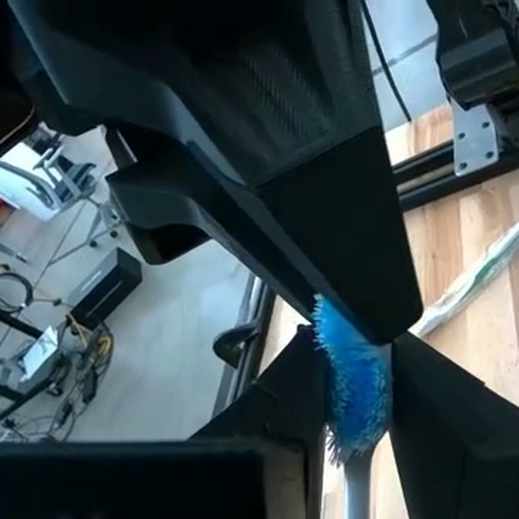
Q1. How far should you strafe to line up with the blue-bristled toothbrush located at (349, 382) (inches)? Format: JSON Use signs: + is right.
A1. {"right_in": -0.1}

